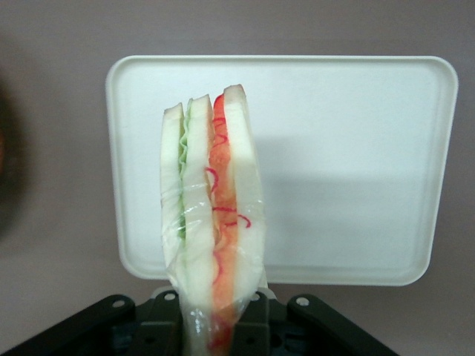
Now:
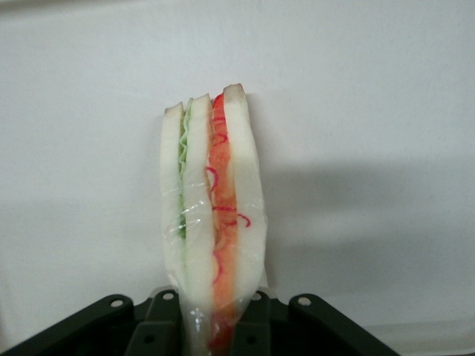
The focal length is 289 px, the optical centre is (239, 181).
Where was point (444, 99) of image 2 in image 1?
[409, 143]
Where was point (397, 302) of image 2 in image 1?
[368, 255]
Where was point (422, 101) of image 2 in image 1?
[397, 143]
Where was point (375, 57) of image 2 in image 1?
[375, 115]
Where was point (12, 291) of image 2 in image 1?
[138, 224]
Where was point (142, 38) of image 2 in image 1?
[247, 86]
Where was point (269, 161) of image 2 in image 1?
[308, 165]
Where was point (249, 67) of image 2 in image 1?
[305, 111]
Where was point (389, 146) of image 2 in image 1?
[376, 165]
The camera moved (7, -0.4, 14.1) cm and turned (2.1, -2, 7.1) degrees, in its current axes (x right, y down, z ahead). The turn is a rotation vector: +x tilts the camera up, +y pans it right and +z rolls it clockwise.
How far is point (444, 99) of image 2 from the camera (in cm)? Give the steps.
Match in image 1: (409, 143)
Lens distortion: small
Corrected for the turn = (409, 143) rotated by (-2.1, 2, -7.1) degrees = (416, 131)
Disparity in y = 131 - 99 = 32 px
Pixels from centre = 131 - 181 = -50 px
Depth = (focal length × move down - pixels from centre × move ahead) / disparity = (289 × (-0.4) - (-50) × 14.1) / 32 = (-115.6 - (-705)) / 32 = 589.4 / 32 = 18.4 cm
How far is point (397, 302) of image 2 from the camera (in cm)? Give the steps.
Match in image 1: (368, 255)
Lens distortion: small
Corrected for the turn = (368, 255) rotated by (-2.1, 2, -7.1) degrees = (391, 250)
Disparity in y = 250 - 302 = -52 px
Pixels from centre = 250 - 181 = 69 px
Depth = (focal length × move down - pixels from centre × move ahead) / disparity = (289 × (-0.4) - 69 × 14.1) / (-52) = (-115.6 - 972.9) / (-52) = -1088.5 / (-52) = 20.9 cm
